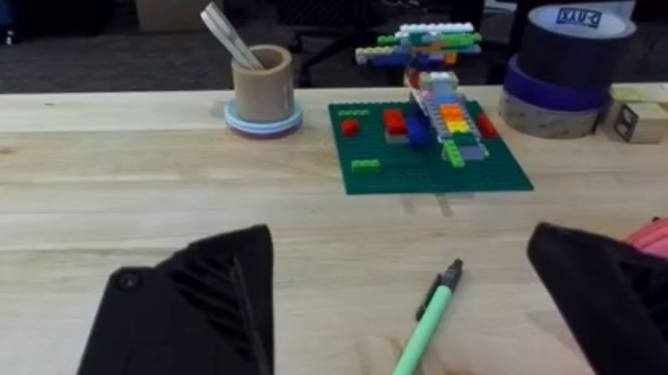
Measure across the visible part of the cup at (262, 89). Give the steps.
Real size ≈ 7.8 cm
Opposite edges: (262, 45), (262, 122)
Size in pixels = 122 - 45 = 77 px
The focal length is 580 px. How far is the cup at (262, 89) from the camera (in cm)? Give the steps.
Depth = focal length * real size / size in pixels = 580 * 7.8 / 77 = 58.8 cm
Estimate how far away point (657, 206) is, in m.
0.475
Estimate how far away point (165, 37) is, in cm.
314.5
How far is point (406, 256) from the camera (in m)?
0.432
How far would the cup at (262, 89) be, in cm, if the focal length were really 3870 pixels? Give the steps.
Depth = focal length * real size / size in pixels = 3870 * 7.8 / 77 = 392.0 cm
